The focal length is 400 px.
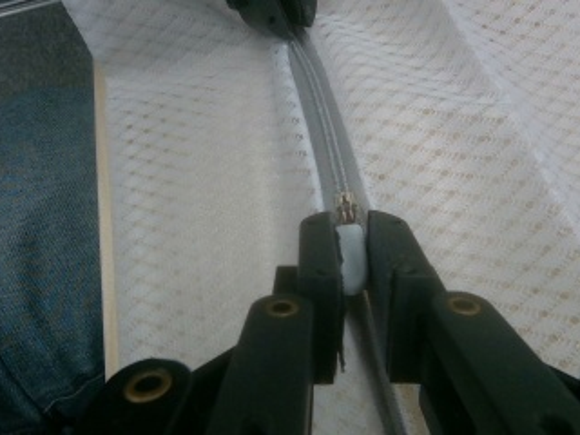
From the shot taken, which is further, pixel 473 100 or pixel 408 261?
pixel 473 100

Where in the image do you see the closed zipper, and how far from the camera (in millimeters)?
[321,116], 152 millimeters

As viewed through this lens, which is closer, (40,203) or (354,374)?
(354,374)

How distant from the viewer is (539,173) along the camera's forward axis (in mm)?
134

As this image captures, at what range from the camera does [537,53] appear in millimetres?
149

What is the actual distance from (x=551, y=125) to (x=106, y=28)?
0.190 metres

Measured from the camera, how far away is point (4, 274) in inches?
8.46

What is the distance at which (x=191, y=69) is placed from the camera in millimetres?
174

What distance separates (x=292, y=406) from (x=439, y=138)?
0.403ft

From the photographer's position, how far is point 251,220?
0.150 m

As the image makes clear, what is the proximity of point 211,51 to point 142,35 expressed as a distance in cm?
3.3

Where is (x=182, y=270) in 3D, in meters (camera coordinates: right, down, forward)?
(-0.039, 0.020, 0.148)

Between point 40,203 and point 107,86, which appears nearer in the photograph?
point 107,86

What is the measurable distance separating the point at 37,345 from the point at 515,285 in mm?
240

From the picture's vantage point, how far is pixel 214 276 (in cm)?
14.6

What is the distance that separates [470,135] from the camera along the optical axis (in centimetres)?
14.3

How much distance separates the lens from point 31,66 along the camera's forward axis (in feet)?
3.598

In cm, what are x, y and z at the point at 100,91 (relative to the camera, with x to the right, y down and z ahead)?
(-8.1, -5.4, 17.5)
